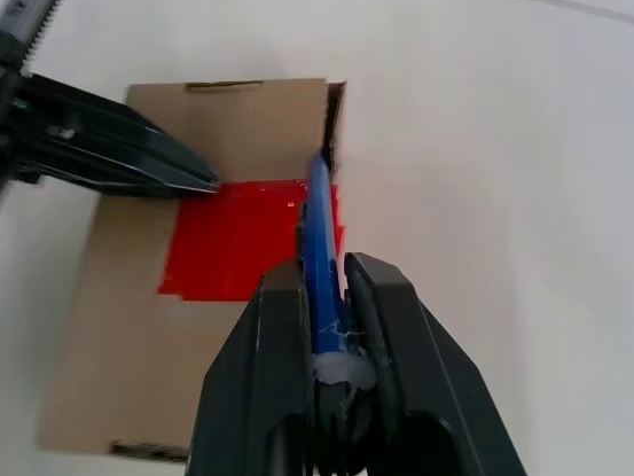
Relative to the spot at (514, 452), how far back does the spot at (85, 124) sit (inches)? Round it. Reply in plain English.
The additional distance from the camera to the spot at (85, 124), beyond the spot at (514, 452), is 4 in.

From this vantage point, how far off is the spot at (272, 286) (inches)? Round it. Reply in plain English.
The spot at (272, 286) lies at roughly 3 in from the camera.

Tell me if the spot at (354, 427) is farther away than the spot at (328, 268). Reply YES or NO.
NO.

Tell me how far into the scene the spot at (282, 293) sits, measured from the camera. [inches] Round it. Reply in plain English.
The camera depth at the spot at (282, 293) is 3 in.

